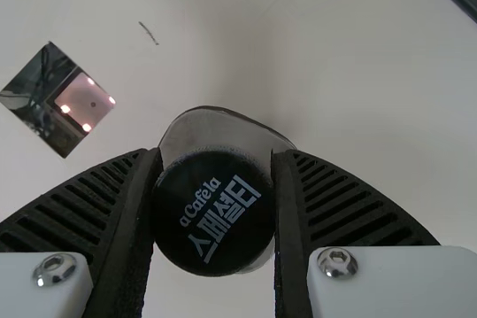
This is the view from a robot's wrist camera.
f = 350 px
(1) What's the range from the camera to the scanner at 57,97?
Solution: 26.5 centimetres
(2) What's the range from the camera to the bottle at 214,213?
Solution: 10.1 centimetres
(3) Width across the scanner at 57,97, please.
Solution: 7.0 centimetres
